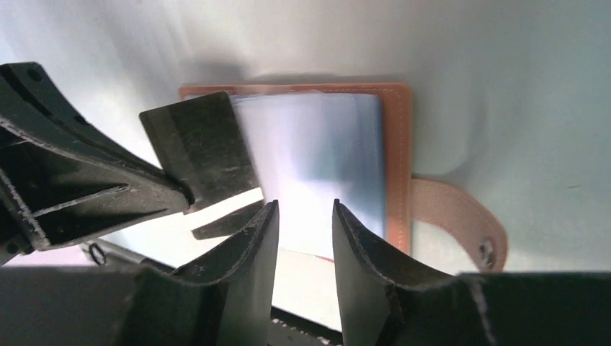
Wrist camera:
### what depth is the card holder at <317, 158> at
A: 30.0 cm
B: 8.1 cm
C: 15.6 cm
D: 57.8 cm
C

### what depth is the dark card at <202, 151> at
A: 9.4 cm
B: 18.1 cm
B

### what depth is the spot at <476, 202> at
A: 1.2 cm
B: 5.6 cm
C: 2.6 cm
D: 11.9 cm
D

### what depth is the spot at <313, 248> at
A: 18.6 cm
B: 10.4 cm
A

